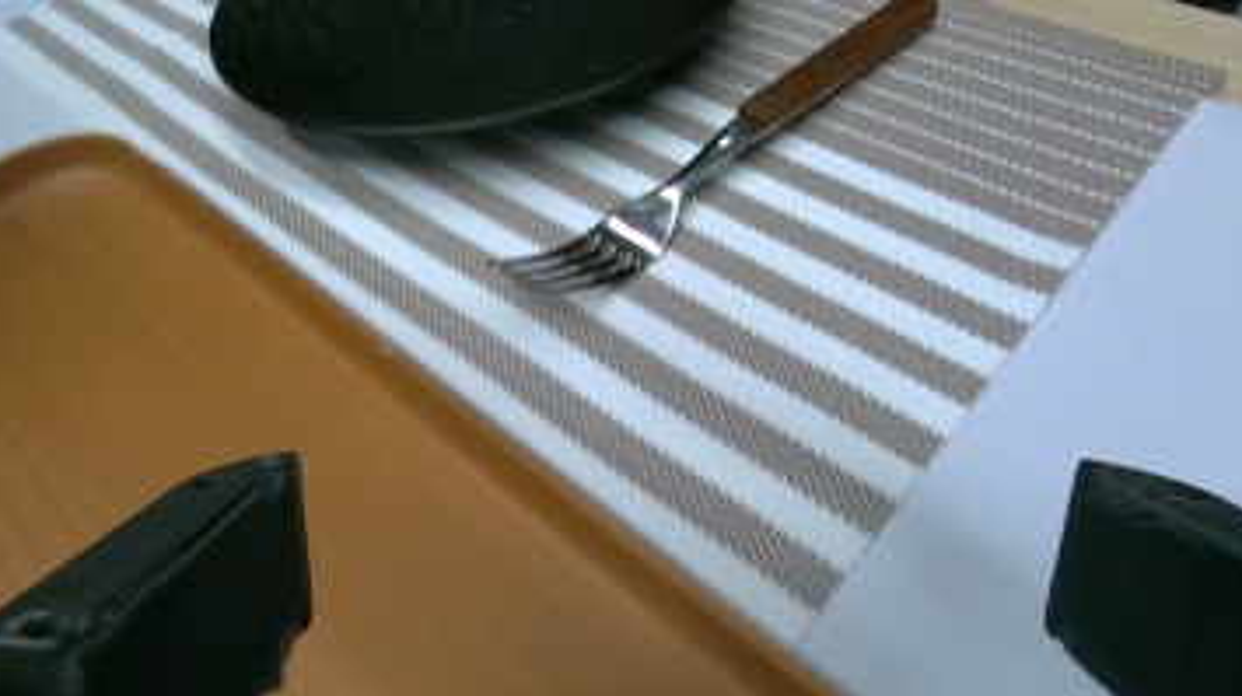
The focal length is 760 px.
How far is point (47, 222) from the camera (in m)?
0.263
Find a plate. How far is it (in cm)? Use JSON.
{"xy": [351, 64], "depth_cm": 28.7}
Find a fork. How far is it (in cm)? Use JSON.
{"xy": [631, 236], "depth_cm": 23.0}
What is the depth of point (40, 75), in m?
0.329
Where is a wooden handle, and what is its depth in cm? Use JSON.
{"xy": [778, 103], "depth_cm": 24.3}
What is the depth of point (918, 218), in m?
0.225
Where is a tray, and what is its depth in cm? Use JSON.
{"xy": [533, 694], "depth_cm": 15.5}
